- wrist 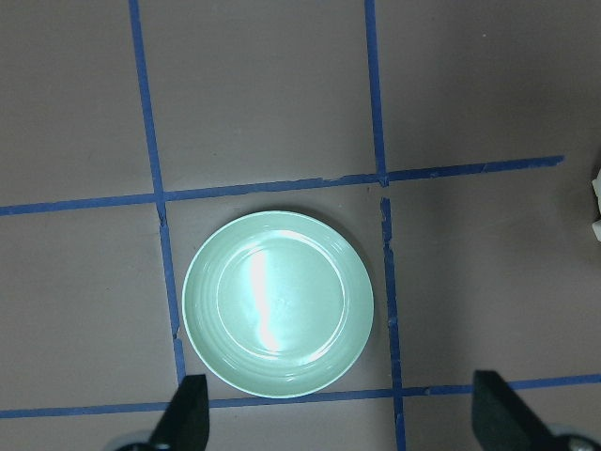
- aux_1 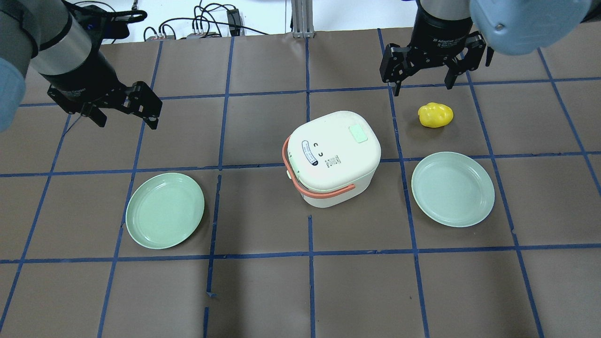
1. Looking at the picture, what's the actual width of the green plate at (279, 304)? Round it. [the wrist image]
~8 in.
